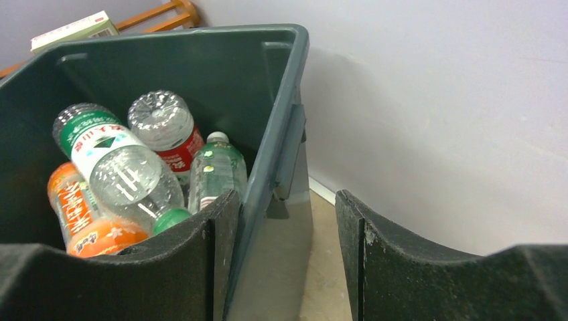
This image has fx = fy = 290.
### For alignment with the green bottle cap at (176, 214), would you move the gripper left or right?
For the green bottle cap at (176, 214), it's left.

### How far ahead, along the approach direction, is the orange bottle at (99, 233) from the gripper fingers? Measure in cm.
That'd be 2.1 cm.

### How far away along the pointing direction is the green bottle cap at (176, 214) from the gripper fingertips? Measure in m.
Roughly 0.029 m ahead of the tips.

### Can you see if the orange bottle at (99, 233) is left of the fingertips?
yes

